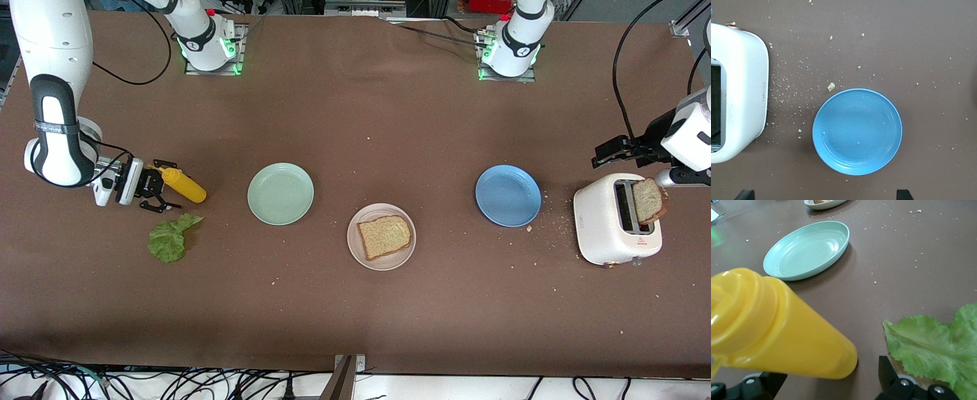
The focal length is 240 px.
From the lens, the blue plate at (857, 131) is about 54.5 cm away.
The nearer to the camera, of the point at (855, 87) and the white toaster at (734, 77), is the white toaster at (734, 77).
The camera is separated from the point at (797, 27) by 50.6 cm.
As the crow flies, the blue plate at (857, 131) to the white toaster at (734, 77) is 28.9 cm.
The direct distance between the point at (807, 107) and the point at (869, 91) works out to 14.0 cm.
